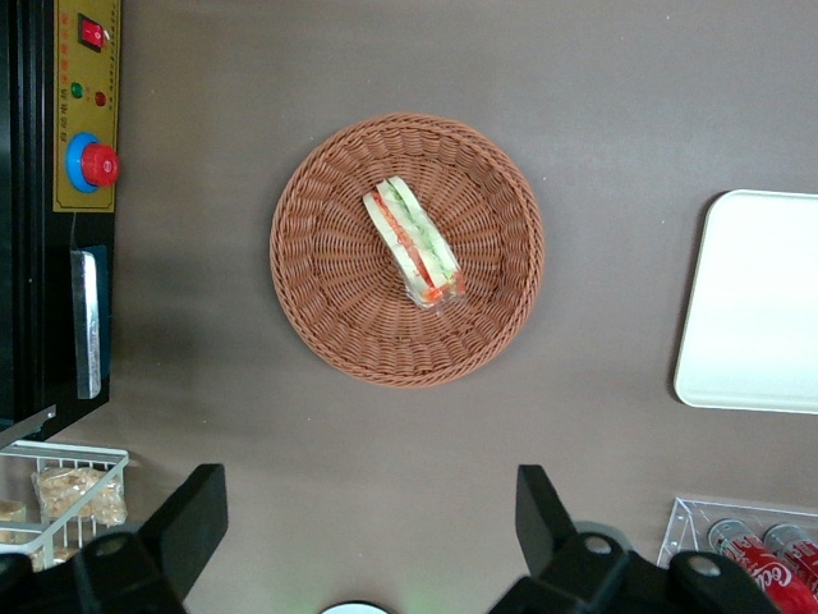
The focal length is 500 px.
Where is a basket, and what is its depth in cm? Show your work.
Pixel: (332, 283)
Opposite edges: (270, 250), (543, 250)
Span in the image = 543 - 270 = 273 px
Physical span: about 29.4 cm
Depth = focal length * physical span / span in the image = 500 * 29.4 / 273 = 53.8 cm
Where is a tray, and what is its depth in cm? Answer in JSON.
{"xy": [753, 302], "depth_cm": 59.3}
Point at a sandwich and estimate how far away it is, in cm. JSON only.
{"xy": [412, 241], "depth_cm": 49.1}
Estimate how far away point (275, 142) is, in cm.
55.5
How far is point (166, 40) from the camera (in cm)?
53.0
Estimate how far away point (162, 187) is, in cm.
56.5
